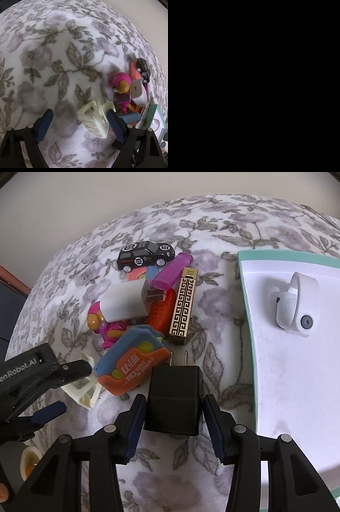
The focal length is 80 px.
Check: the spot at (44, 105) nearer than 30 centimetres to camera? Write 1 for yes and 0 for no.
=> 1
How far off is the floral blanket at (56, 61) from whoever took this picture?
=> Close to 13.1 centimetres.
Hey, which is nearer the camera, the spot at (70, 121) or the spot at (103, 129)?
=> The spot at (103, 129).
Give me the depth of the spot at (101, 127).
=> Roughly 9.1 centimetres.
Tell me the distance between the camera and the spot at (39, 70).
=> Close to 12.0 centimetres.
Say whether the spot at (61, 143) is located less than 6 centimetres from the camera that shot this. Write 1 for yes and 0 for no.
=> 0
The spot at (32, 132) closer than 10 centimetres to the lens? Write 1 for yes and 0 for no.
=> 1
